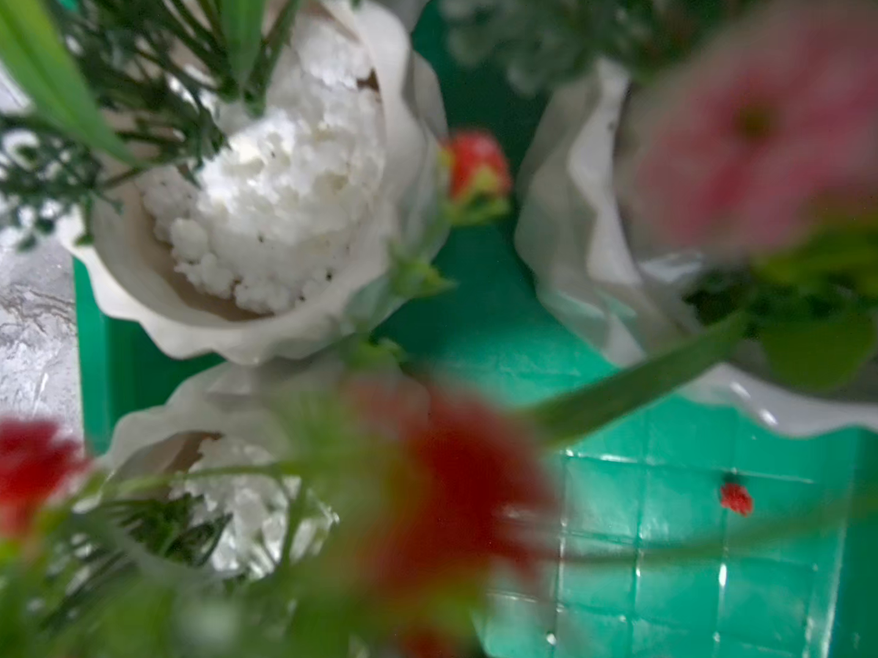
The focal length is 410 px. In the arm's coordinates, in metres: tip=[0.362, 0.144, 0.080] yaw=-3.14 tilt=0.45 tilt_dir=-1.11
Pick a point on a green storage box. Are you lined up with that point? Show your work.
Green storage box: at (856, 603)
Going straight down, the gripper lands at: (420, 438)
Gap right in the image ~ 0.141 m
Gap up in the image ~ -0.038 m
Image right, in the arm's axes = (cos(yaw), sin(yaw)) = (cos(-3.14), sin(-3.14)) = (-1.000, -0.002)
Image up, in the arm's axes = (-sin(yaw), cos(yaw)) = (0.002, -1.000)
Move = gap right * image right + gap up * image up = 0.141 * (-1.000, -0.002) + (-0.038) * (0.002, -1.000) = (-0.141, 0.038) m
New position = tip + move = (0.362, 0.144) + (-0.141, 0.038) = (0.221, 0.182) m
Length of the move = sqrt((-0.141)**2 + 0.038**2) = 0.146 m
Lined up (within 0.02 m)? 0.146 >= 0.02, so no
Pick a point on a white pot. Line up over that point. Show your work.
White pot: at (627, 311)
Going straight down, the gripper lands at: (420, 438)
Gap right in the image ~ 0.047 m
Gap up in the image ~ 0.052 m
Image right, in the arm's axes = (cos(yaw), sin(yaw)) = (cos(-3.14), sin(-3.14)) = (-1.000, -0.002)
Image up, in the arm's axes = (-sin(yaw), cos(yaw)) = (0.002, -1.000)
Move = gap right * image right + gap up * image up = 0.047 * (-1.000, -0.002) + 0.052 * (0.002, -1.000) = (-0.047, -0.052) m
New position = tip + move = (0.362, 0.144) + (-0.047, -0.052) = (0.315, 0.092) m
Length of the move = sqrt((-0.047)**2 + (-0.052)**2) = 0.070 m
Lined up before moving (within 0.02 m)? 0.070 >= 0.02, so no
